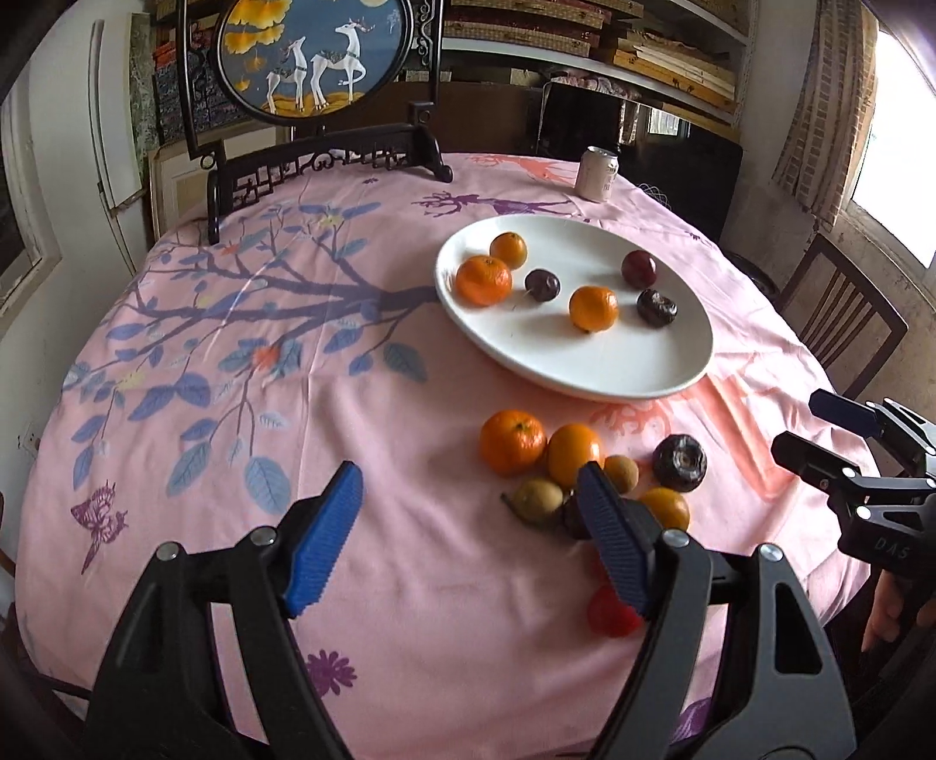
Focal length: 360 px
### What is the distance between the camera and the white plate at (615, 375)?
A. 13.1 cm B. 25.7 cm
B

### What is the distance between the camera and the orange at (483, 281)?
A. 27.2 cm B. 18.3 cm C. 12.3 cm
A

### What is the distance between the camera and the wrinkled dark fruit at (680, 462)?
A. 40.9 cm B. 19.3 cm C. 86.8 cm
B

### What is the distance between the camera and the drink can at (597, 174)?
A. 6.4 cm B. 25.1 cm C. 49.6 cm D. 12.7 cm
C

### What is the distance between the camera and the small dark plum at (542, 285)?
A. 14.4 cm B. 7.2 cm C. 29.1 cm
C

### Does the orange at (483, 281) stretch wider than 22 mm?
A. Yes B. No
A

